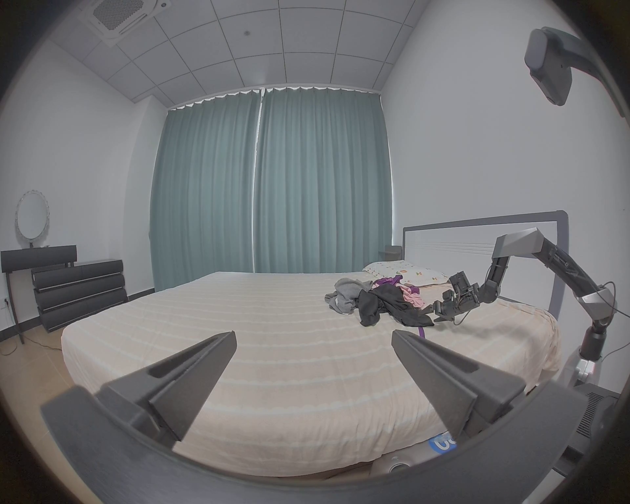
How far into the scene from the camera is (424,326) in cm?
52.8

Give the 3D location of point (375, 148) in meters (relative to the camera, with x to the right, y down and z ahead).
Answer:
(0.784, -1.328, 1.908)

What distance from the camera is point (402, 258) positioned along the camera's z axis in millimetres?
1689

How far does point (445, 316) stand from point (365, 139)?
7.229 feet

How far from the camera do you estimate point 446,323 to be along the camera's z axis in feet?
1.70

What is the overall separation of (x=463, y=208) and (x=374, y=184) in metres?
1.22

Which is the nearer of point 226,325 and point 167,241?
point 226,325

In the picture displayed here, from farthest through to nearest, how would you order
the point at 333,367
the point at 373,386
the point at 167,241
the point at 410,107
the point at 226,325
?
the point at 167,241
the point at 410,107
the point at 226,325
the point at 333,367
the point at 373,386

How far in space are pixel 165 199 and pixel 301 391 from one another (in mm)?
2781

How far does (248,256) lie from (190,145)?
181.9 centimetres

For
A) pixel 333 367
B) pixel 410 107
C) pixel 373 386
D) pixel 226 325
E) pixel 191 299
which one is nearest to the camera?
pixel 373 386

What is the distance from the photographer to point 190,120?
176.0 cm

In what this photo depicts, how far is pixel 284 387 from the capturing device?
1.003 ft

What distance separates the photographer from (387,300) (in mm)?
699

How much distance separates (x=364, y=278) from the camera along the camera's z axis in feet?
4.48

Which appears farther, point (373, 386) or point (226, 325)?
point (226, 325)

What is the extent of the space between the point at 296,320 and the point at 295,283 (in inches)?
23.50

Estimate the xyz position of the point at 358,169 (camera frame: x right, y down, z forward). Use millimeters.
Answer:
(544, -1015, 1926)

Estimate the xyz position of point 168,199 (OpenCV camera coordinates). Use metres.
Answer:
(-2.026, -0.737, 1.858)

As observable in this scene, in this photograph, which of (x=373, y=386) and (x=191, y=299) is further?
(x=191, y=299)

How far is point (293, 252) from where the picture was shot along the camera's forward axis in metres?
1.98

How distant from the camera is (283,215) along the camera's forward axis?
76.03 inches

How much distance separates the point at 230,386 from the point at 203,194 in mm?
2253
